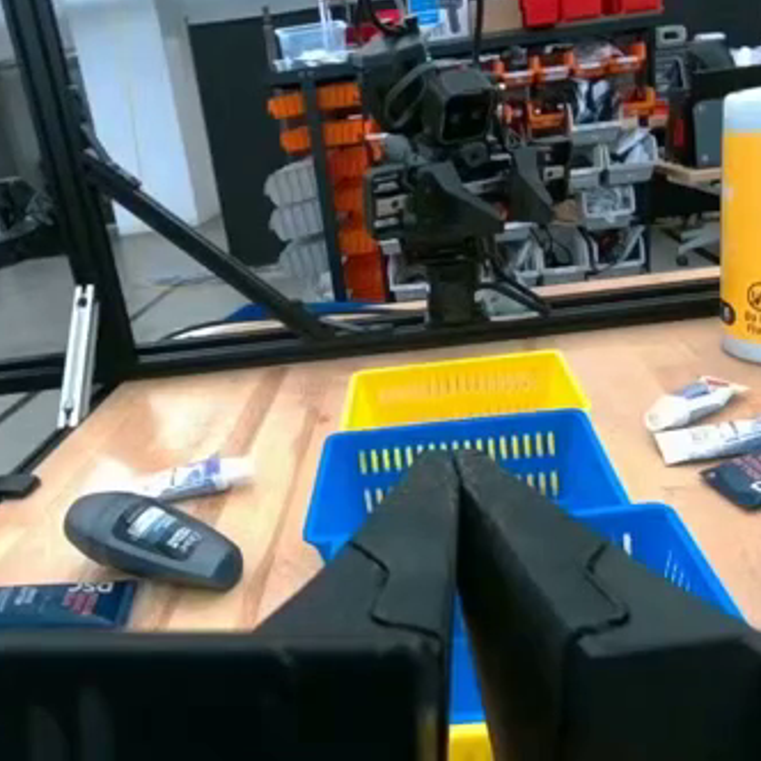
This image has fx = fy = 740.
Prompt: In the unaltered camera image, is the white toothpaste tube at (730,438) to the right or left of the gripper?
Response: right

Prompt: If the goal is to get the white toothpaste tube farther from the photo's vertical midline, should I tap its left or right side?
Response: left

